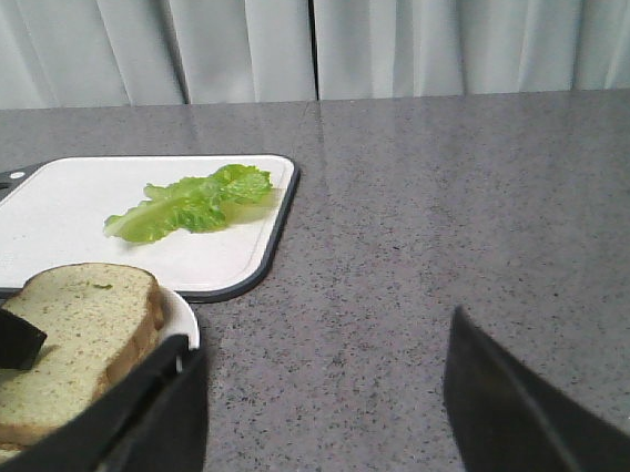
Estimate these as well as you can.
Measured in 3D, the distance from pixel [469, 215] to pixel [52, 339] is 35.2 centimeters.
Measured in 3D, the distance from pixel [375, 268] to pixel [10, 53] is 66.6 centimeters.
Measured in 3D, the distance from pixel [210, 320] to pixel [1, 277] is 19.7 centimeters.
